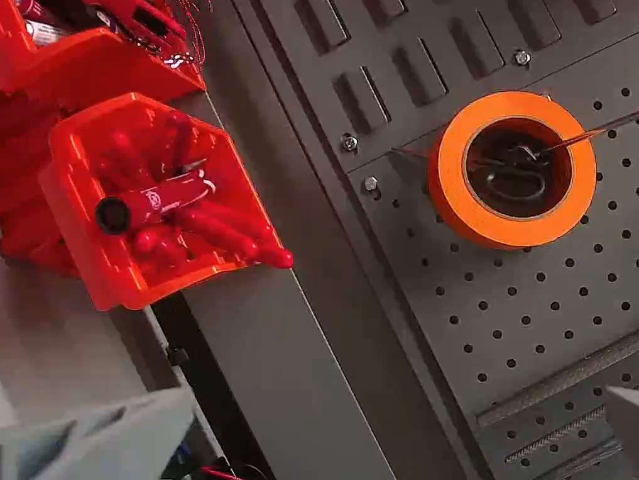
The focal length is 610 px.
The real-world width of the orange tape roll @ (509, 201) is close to 0.124 m.
